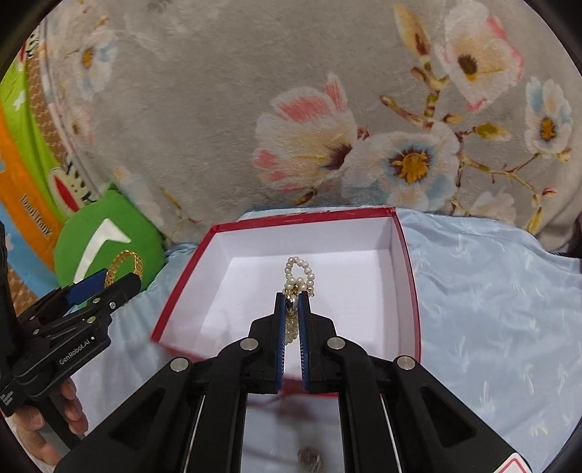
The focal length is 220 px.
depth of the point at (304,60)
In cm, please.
I'd say 21.7 cm.
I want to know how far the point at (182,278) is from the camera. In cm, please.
Maybe 32.7 cm.
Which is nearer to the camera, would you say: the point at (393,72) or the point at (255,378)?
The point at (255,378).
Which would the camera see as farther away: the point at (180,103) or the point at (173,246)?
The point at (173,246) is further.
